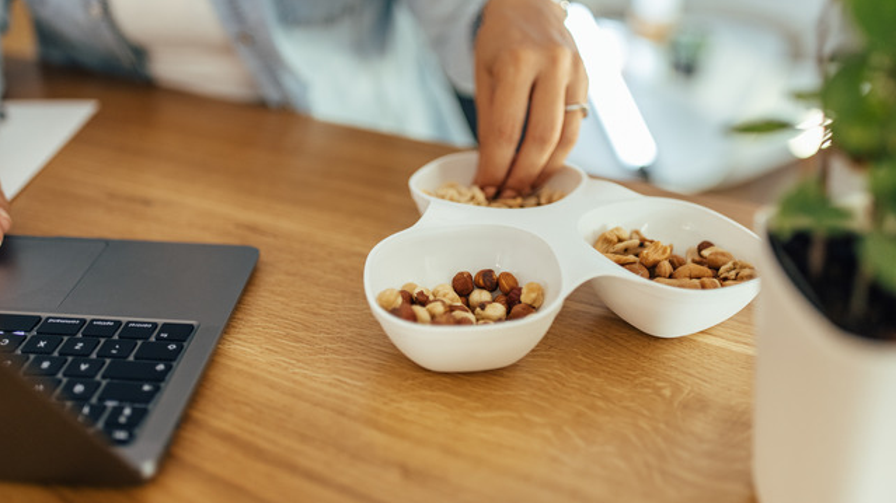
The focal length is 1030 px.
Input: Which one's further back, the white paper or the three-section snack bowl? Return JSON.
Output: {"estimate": "white paper"}
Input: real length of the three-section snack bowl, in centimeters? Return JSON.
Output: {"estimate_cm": 21.8}
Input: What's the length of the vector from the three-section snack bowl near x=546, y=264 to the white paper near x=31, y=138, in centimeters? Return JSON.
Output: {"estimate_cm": 47.5}
